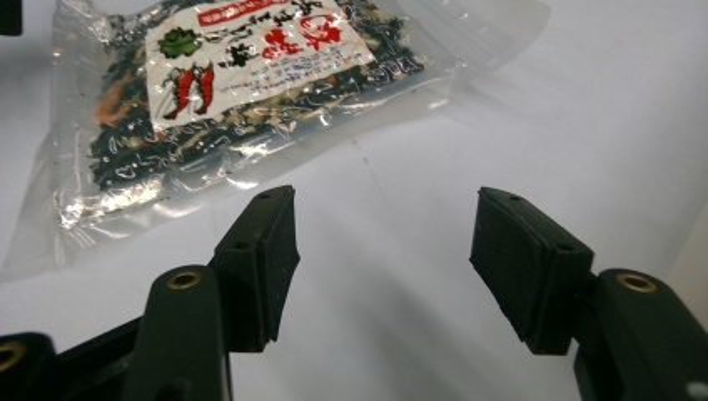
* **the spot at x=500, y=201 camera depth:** 9 centimetres
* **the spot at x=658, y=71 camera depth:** 18 centimetres
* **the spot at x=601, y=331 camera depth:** 6 centimetres
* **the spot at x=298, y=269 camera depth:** 15 centimetres
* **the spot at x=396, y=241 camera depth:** 15 centimetres
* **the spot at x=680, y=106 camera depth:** 17 centimetres
